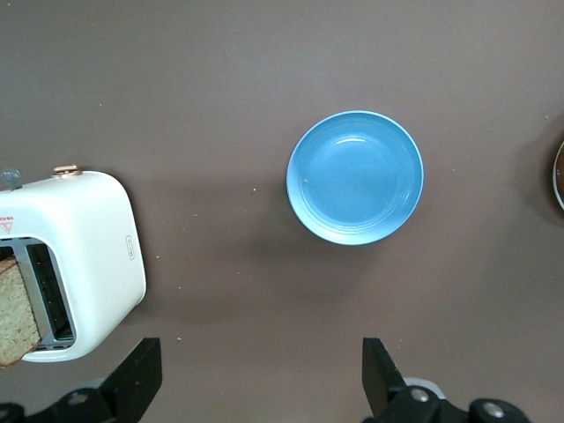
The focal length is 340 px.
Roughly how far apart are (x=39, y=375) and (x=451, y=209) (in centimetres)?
79.5

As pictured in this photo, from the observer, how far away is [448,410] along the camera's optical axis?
10.2cm

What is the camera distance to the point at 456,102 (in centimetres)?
48.8

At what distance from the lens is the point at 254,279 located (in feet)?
1.88

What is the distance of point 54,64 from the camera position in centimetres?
49.1

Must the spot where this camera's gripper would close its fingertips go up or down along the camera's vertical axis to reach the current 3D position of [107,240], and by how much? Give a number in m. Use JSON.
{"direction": "up", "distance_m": 0.028}

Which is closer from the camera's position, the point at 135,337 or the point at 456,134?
the point at 456,134

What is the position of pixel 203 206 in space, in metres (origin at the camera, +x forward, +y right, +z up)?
(0.540, -0.129, 0.013)

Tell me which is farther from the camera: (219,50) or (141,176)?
(141,176)

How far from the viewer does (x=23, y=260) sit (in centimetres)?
39.8

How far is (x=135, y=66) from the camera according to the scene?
488mm

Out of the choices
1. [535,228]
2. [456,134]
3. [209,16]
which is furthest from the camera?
[535,228]

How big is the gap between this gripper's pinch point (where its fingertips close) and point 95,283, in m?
0.34

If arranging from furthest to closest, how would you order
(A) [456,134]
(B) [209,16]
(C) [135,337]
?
(C) [135,337]
(A) [456,134]
(B) [209,16]

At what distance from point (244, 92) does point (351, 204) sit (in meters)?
0.23

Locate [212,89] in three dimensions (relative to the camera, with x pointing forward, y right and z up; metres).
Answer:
(0.493, -0.105, 0.182)

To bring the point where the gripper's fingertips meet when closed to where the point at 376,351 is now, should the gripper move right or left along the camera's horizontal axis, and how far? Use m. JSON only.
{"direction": "right", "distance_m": 0.046}

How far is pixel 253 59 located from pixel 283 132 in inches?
4.32

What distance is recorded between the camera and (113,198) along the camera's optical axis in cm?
48.7

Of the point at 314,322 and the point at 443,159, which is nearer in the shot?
the point at 443,159

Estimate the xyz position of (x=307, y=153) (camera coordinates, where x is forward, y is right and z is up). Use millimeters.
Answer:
(502, 34, 90)

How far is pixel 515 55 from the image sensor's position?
1.542ft

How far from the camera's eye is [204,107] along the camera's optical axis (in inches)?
19.71

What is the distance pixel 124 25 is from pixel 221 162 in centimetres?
23.0

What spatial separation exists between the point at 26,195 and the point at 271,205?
31.3cm

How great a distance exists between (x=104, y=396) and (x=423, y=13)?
542 millimetres

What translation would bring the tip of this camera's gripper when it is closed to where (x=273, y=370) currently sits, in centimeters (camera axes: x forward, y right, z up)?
(45.5, -1.0, -22.1)
